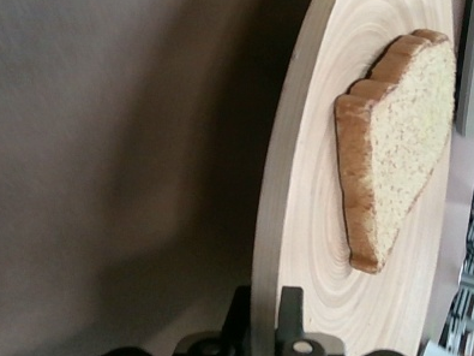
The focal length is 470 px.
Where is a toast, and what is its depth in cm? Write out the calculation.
Pixel: (394, 143)
Edge pixels: (384, 264), (397, 37)
Span in pixels = sqrt((397 - 384)^2 + (264 - 37)^2) = 227 px
Physical span ≈ 12.5 cm
Depth = focal length * physical span / span in pixels = 470 * 12.5 / 227 = 25.9 cm
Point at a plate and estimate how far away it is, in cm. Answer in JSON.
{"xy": [304, 211], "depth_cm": 19.4}
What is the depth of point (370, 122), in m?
0.206
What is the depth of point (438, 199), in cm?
38.5
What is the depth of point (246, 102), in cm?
19.3
